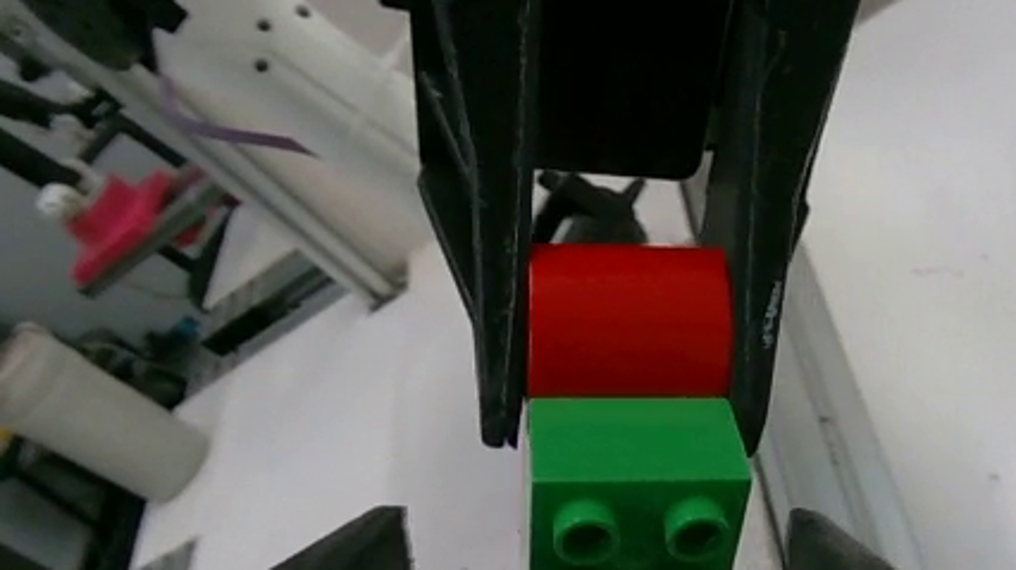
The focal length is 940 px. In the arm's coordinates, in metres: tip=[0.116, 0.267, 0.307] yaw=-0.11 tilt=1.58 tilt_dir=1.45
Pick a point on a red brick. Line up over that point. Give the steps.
Red brick: at (630, 320)
Where the gripper would land: (594, 528)
Offset right in the picture ≈ 0.018 m
Offset up in the picture ≈ 0.022 m
Picture right, in the arm's axes = (cos(yaw), sin(yaw)) = (cos(-0.11), sin(-0.11)) = (0.994, -0.110)
Picture up, in the arm's axes = (-sin(yaw), cos(yaw)) = (0.110, 0.994)
Move = offset right × picture right + offset up × picture up = 0.018 × (0.994, -0.110) + 0.022 × (0.110, 0.994) = (0.020, 0.020) m
New position = tip + move = (0.116, 0.267) + (0.020, 0.020) = (0.136, 0.287) m
Distance to move = √(0.020² + 0.020²) = 0.028 m
Already lined up (within 0.02 m)? 0.028 ≥ 0.02, so no
